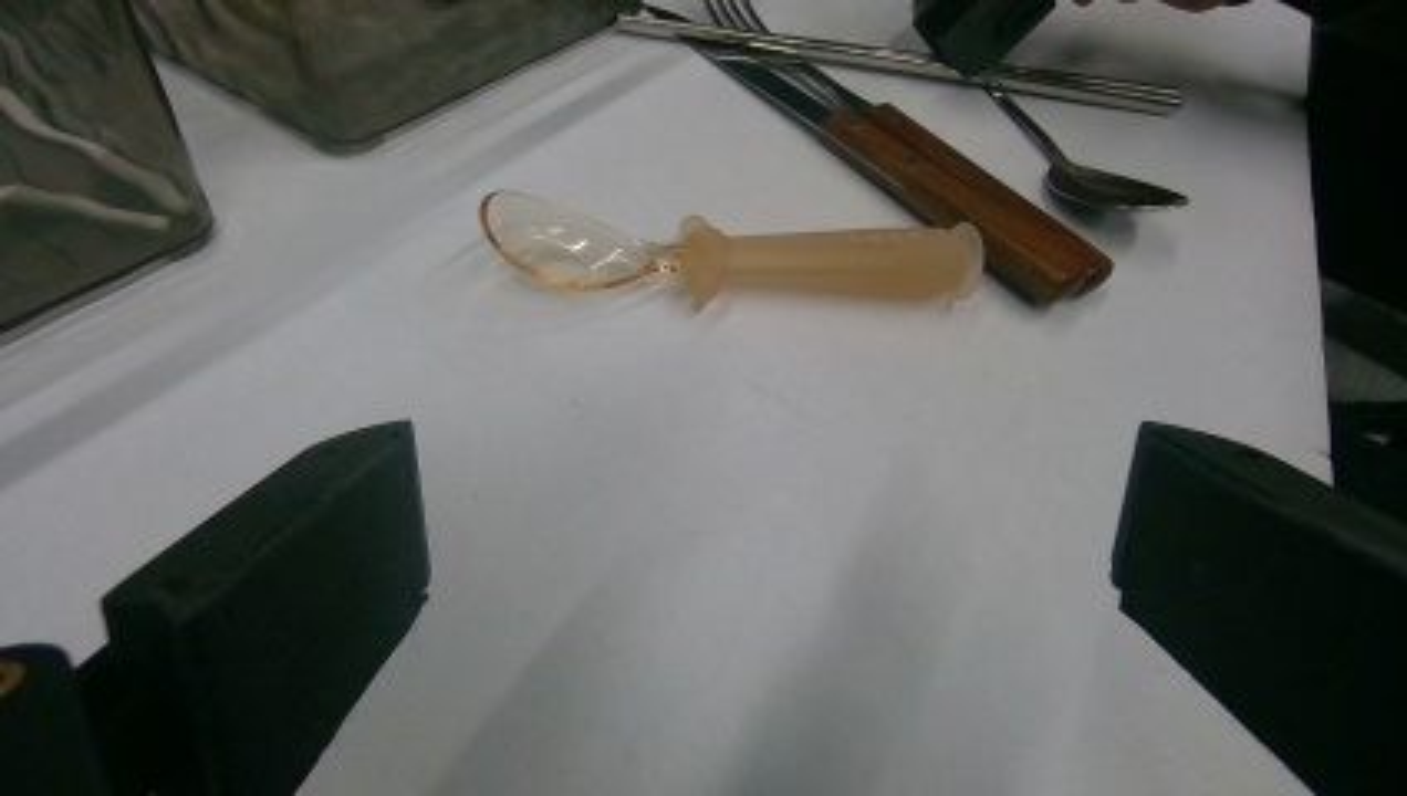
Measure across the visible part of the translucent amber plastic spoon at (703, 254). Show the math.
Real size: about 12.8 cm
Edge pixels: (490, 240), (980, 273)
Size in the image = sqrt((980 - 490)^2 + (273 - 240)^2) = 491 px
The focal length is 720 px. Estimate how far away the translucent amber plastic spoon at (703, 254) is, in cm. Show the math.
Depth = focal length * real size / size in the image = 720 * 12.8 / 491 = 18.8 cm
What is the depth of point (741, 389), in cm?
16.7
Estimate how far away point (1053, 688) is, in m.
0.132
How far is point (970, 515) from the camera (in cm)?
15.4
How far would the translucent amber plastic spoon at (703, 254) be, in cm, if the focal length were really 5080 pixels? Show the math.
Depth = focal length * real size / size in the image = 5080 * 12.8 / 491 = 132.4 cm
